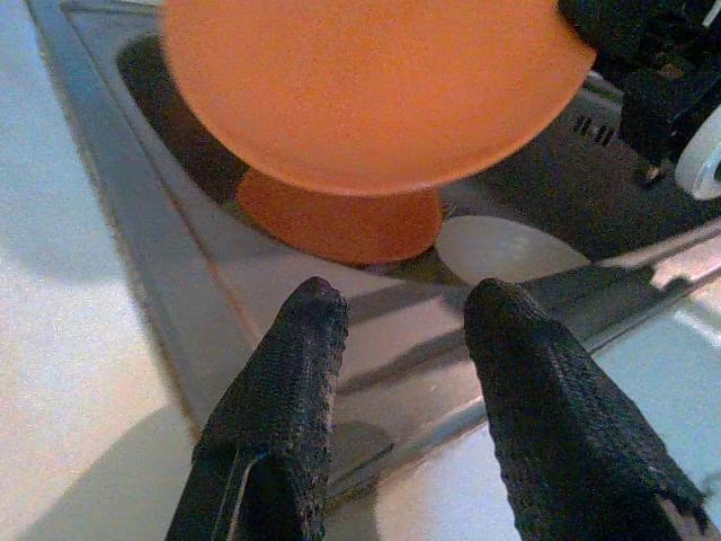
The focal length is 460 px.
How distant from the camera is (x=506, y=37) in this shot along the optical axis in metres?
0.193

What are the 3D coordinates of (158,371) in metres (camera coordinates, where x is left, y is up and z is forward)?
(0.055, -0.027, 0.122)

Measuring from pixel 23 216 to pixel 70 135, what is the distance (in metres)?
0.066

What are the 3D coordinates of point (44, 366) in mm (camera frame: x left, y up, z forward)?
(82, -24, 117)

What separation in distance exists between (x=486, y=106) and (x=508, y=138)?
0.065 feet

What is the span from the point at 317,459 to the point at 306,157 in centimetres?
13.4

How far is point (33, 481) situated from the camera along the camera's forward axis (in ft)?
0.320

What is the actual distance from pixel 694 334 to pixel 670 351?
2.5cm

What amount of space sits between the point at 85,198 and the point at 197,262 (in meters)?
0.060

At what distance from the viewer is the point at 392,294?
0.154 metres

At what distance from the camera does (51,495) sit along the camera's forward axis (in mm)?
96

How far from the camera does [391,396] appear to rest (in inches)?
4.77

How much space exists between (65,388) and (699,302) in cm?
25.4

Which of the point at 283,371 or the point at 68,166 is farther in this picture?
the point at 68,166

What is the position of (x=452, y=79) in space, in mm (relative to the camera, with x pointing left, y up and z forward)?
(-36, 79, 187)

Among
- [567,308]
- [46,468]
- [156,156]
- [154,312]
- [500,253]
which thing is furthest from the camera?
[500,253]

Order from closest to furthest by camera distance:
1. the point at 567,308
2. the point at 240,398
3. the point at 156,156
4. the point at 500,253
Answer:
the point at 240,398 → the point at 567,308 → the point at 156,156 → the point at 500,253

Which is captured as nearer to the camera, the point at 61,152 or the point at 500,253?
the point at 61,152

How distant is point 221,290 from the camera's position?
14.2 centimetres

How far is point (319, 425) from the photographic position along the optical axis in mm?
68

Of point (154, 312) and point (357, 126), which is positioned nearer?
point (154, 312)

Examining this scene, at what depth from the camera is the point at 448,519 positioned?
0.109 m

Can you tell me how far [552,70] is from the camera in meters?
0.188
